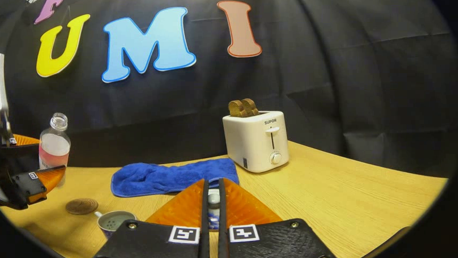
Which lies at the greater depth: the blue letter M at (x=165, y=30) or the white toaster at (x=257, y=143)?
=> The blue letter M
